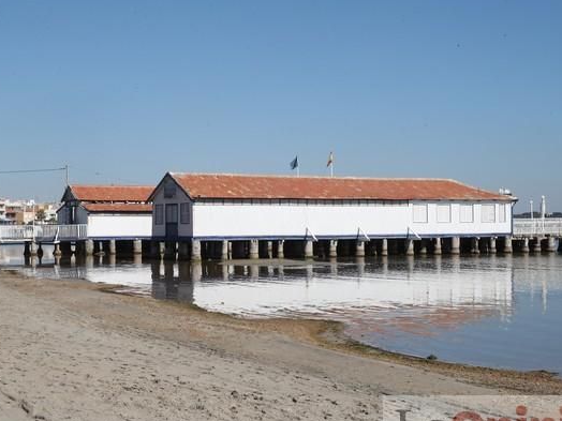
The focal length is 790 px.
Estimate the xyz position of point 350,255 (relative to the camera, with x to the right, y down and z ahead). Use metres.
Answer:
(5.06, 3.30, 57.82)

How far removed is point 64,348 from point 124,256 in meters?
45.5

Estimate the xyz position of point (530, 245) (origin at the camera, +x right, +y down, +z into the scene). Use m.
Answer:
(21.08, 3.00, 66.98)

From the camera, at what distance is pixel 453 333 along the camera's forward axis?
20.3 meters

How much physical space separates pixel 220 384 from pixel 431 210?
165 feet

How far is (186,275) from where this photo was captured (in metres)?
39.4

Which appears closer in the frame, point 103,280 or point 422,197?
point 103,280

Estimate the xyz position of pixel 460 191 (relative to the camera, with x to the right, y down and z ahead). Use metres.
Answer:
(14.04, -1.50, 61.95)

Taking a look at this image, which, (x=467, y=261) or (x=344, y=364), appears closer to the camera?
(x=344, y=364)

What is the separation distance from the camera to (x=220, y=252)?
173ft

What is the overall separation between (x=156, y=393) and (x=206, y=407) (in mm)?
878

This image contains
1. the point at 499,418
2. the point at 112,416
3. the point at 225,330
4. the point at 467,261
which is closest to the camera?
the point at 112,416

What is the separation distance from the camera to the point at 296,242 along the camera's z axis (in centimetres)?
5736

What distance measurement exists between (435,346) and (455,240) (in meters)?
43.3

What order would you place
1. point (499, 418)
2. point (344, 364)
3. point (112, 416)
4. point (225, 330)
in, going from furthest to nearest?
point (225, 330) → point (344, 364) → point (499, 418) → point (112, 416)

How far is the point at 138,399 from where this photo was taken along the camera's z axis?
9171 mm

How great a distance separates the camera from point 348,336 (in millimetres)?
19004

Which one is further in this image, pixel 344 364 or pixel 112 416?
pixel 344 364

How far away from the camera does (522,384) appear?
1329 cm

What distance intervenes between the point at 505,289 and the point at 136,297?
15648 millimetres

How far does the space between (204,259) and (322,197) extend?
9.24 m

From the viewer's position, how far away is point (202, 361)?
40.5 ft

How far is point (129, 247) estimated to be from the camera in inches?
2357
